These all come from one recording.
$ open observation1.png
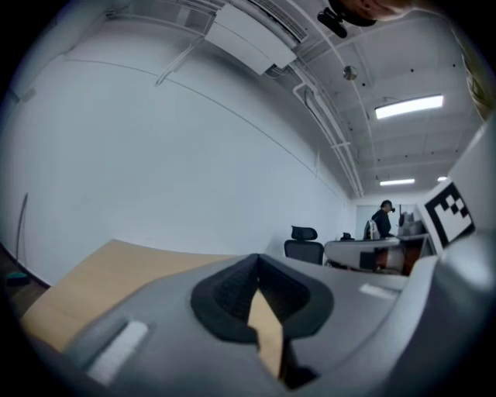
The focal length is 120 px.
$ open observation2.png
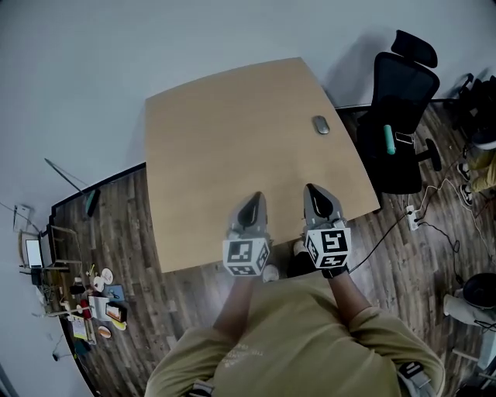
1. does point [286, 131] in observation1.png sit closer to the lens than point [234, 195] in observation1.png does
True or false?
false
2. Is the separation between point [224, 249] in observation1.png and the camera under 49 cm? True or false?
false
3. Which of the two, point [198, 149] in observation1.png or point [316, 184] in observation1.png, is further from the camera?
point [316, 184] in observation1.png
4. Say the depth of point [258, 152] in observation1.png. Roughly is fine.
~121 cm
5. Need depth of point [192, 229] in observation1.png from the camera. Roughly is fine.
~81 cm
